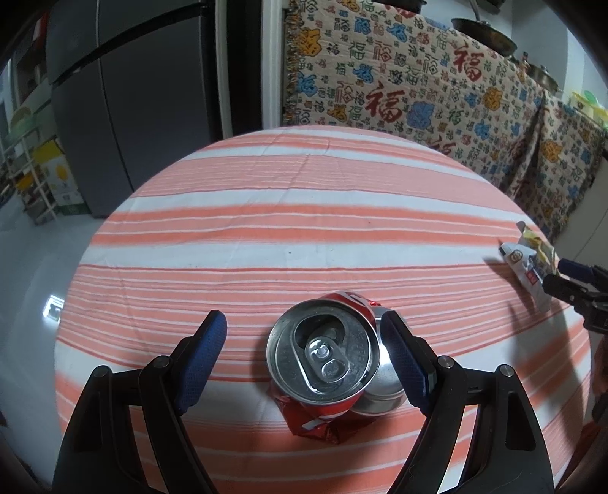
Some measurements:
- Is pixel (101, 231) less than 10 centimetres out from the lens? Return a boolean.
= False
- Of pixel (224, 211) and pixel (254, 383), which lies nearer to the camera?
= pixel (254, 383)
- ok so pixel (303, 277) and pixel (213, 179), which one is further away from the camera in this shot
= pixel (213, 179)
